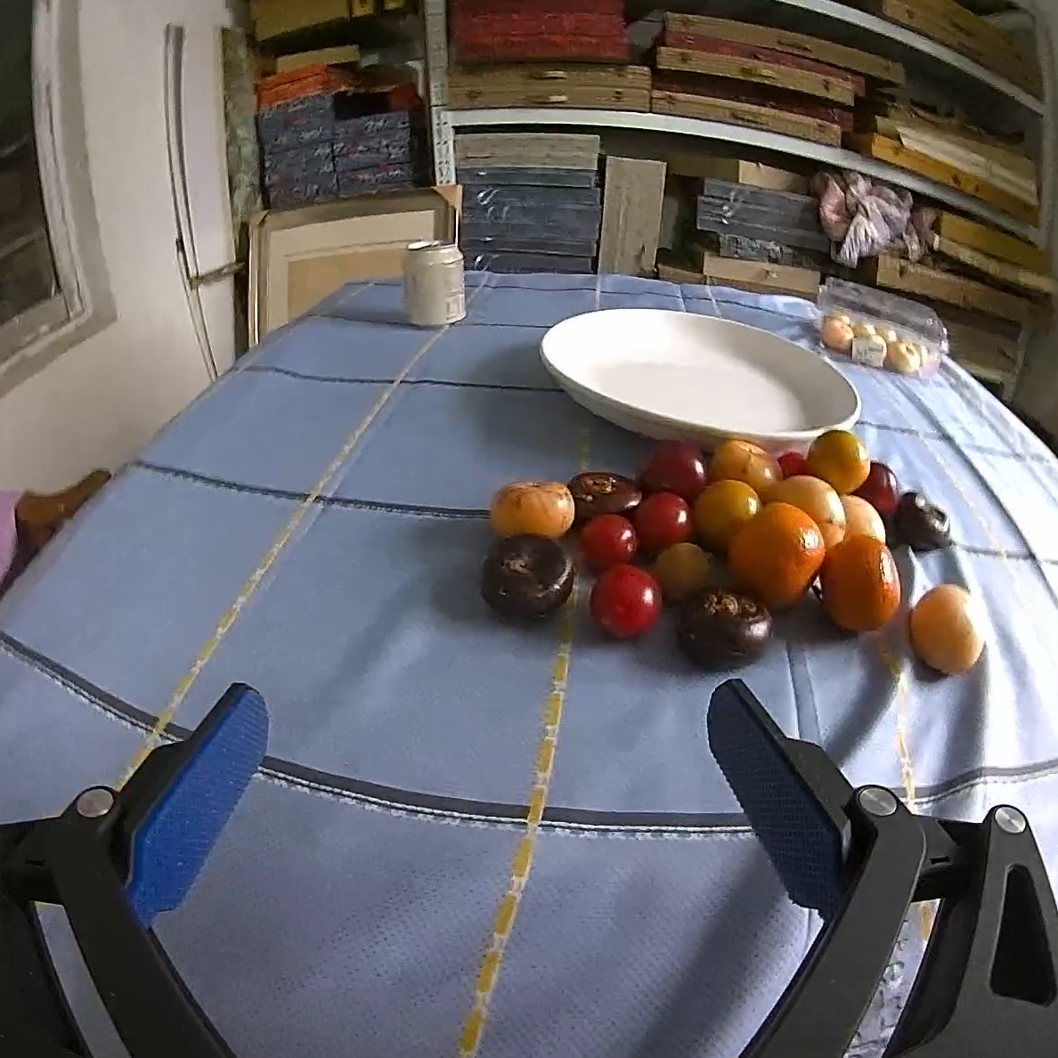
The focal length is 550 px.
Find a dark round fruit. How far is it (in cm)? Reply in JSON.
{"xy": [528, 576], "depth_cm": 23.1}
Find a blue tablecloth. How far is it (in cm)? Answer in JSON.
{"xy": [326, 637], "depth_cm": 23.0}
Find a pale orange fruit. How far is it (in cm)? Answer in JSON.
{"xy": [947, 628], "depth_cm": 18.6}
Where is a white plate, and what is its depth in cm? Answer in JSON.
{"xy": [702, 371], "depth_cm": 43.6}
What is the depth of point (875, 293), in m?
0.516
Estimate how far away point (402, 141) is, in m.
1.265
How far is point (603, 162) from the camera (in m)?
1.221
